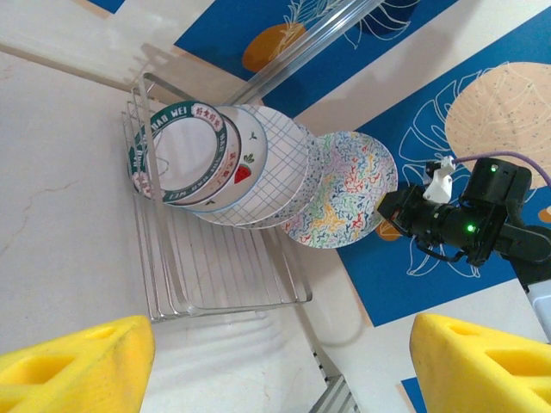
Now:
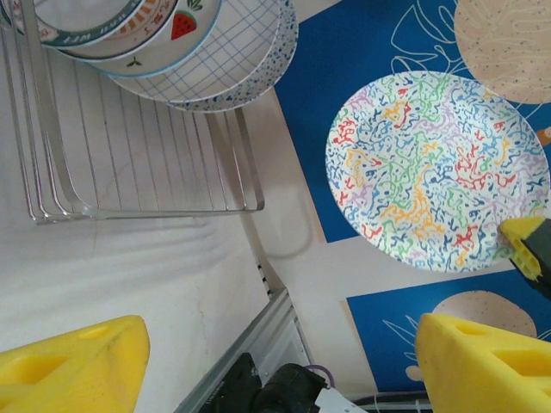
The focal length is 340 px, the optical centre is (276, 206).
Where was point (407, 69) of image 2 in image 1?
[416, 173]
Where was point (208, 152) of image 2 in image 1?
[263, 256]
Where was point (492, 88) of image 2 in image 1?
hidden
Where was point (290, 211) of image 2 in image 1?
[337, 300]
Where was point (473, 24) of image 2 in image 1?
[461, 135]
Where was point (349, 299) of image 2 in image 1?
[403, 382]
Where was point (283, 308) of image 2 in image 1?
[341, 395]
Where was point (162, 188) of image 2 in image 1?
[230, 289]
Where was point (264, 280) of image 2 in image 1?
[321, 367]
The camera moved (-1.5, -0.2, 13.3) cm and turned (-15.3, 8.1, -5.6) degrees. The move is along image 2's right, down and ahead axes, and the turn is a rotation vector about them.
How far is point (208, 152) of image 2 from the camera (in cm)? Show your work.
Match in image 1: (263, 256)
Lens distortion: small
Without the rotation = (263, 256) rotated by (15.3, -8.1, 5.6) degrees = (214, 161)
Disparity in y = 161 − 152 = 9 px, too small to triangulate
Estimated depth ≈ 62.9 cm
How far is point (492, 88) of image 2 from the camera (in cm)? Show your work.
Match in image 1: hidden, so can't triangulate
Estimated depth ≈ 53.8 cm
